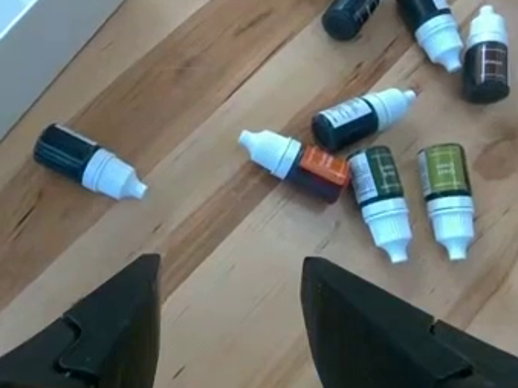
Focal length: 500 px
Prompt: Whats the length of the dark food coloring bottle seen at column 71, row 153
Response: I make the dark food coloring bottle seen at column 71, row 153 about 5.1 cm.

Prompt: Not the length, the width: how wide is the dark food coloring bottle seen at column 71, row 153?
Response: 1.7 cm

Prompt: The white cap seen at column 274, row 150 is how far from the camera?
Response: The camera is 21.3 cm from the white cap seen at column 274, row 150.

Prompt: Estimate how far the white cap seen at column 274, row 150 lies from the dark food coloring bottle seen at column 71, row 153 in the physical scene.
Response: Straight line: 8.6 cm.

